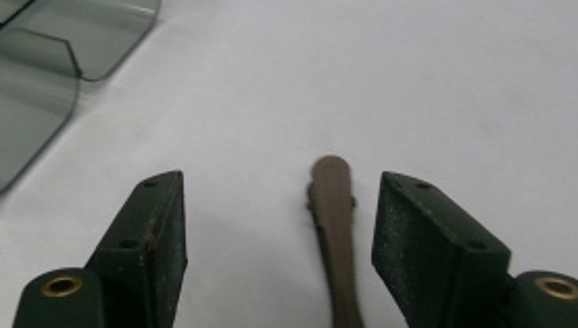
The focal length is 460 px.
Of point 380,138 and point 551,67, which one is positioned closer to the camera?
point 380,138

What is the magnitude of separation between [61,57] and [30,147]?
3.2 cm

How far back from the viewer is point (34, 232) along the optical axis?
12.7cm

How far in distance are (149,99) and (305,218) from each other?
75 mm

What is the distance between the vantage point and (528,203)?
0.472 feet

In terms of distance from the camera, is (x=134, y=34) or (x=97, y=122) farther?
(x=134, y=34)

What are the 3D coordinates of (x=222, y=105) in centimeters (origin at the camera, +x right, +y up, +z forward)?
(-2.4, 2.1, 16.4)

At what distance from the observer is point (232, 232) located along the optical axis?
13.2 cm

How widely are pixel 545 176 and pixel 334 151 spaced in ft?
0.216

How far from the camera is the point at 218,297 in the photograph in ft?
0.390

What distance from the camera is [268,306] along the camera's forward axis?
0.119 m

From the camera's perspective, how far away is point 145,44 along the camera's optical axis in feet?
0.603

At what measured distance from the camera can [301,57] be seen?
7.18 inches

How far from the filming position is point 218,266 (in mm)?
125

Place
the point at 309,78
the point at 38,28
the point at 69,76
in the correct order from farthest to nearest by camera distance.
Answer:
the point at 309,78, the point at 69,76, the point at 38,28

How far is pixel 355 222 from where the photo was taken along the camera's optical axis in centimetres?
13.6

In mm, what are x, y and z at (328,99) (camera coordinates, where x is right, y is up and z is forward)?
(14, 23, 168)

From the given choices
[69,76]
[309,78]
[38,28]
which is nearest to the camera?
[38,28]

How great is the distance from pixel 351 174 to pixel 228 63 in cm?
6.8

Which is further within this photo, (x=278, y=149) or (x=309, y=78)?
(x=309, y=78)

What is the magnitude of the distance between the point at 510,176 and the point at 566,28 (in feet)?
0.290

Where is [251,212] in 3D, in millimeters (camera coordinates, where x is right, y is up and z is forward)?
(-12, -15, 137)

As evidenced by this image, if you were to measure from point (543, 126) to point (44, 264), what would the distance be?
0.167 metres
